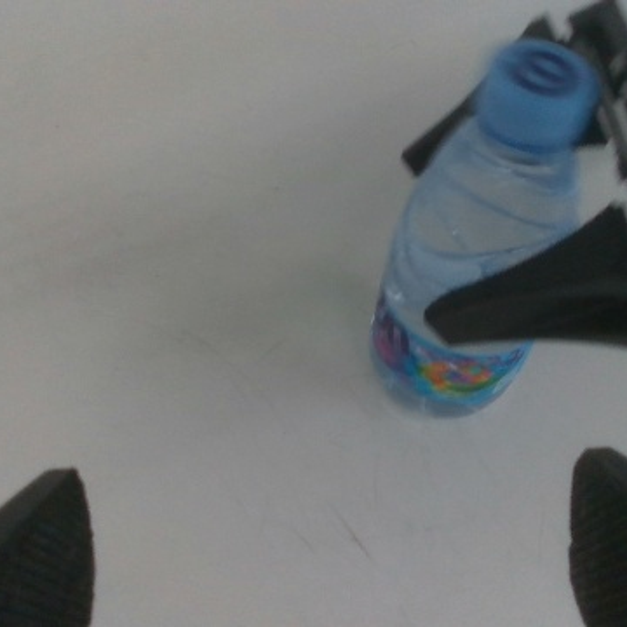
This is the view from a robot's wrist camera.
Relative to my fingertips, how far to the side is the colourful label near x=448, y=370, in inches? With respect to the gripper tips, the lateral displacement of the colourful label near x=448, y=370 is 1.8 inches right.
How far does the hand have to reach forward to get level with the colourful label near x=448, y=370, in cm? The fingertips would draw level with the colourful label near x=448, y=370 after a forward move of 15.8 centimeters.
